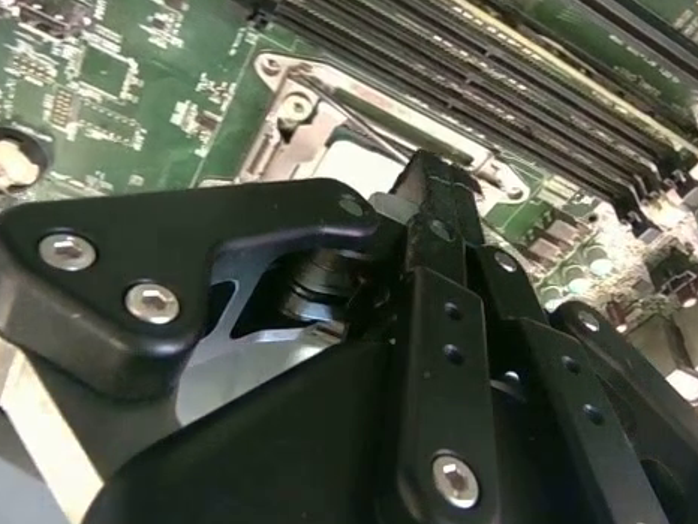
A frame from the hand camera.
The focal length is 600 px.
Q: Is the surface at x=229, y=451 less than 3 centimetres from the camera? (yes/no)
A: no
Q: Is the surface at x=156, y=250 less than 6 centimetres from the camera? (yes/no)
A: no
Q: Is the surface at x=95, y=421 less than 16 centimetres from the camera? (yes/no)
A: yes
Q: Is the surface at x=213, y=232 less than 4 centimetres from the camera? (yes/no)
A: no
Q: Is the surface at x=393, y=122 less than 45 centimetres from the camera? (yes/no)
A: yes
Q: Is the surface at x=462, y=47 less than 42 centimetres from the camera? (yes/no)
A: yes
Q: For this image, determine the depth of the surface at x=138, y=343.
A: 6.8 centimetres
